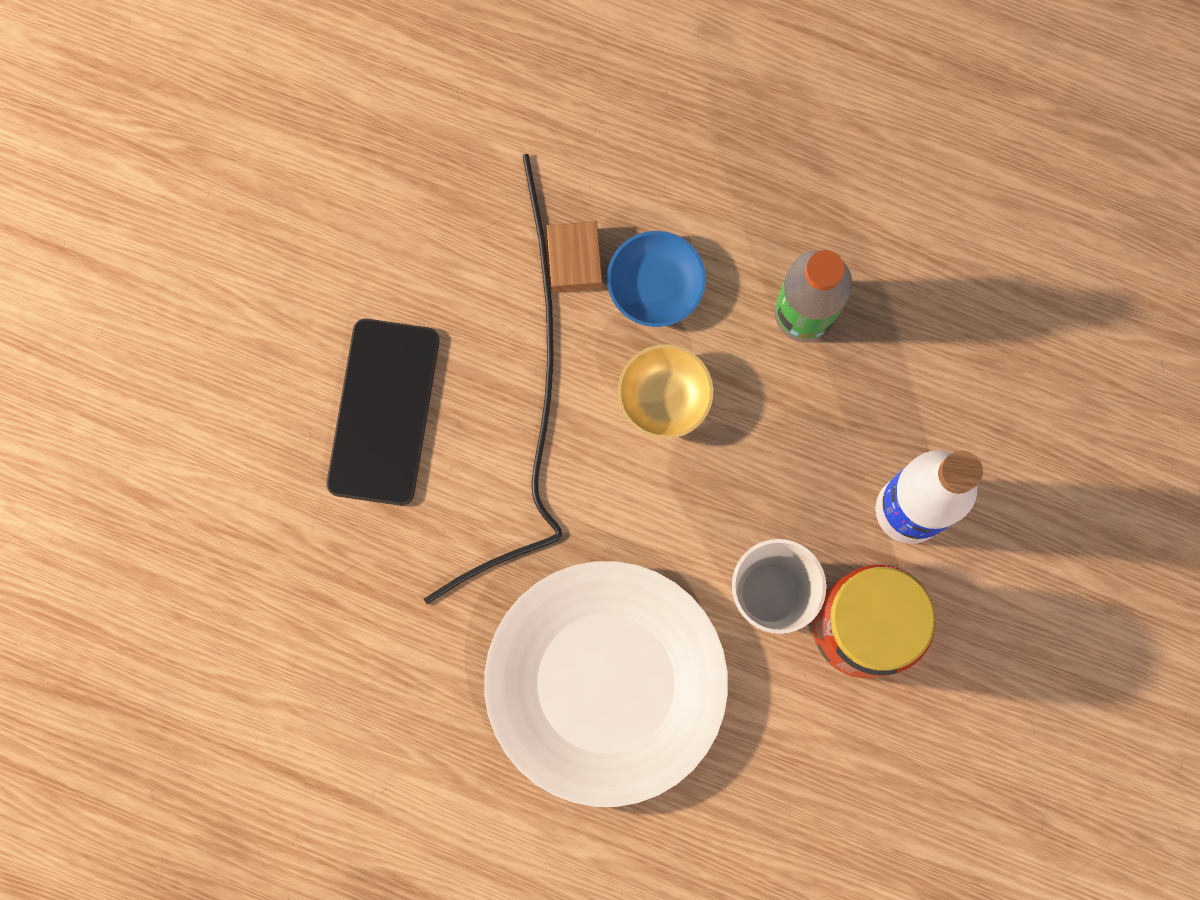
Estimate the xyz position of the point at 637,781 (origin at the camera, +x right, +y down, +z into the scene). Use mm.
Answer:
(31, 278, 1467)

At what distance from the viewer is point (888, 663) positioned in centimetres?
138.5

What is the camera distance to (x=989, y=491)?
152.0cm

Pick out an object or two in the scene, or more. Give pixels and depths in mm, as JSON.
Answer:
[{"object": "bowl", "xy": [665, 391], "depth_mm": 1532}, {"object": "jar", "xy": [875, 622], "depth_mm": 1390}]

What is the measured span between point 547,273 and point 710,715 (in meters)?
0.41

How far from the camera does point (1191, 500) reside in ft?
4.98

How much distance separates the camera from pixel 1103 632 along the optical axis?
1500mm

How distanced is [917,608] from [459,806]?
16.57 inches

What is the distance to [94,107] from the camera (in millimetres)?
1582

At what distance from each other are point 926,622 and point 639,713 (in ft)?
0.86

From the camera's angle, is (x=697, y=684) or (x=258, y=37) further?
(x=258, y=37)

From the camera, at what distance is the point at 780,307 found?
59.04 inches

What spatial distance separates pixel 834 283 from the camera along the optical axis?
4.584ft

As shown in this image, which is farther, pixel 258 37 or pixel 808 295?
pixel 258 37

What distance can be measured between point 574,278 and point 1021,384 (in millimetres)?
403

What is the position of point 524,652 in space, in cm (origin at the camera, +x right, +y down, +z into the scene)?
(-6.4, 17.3, 149.1)

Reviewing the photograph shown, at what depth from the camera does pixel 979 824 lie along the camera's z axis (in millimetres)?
1476
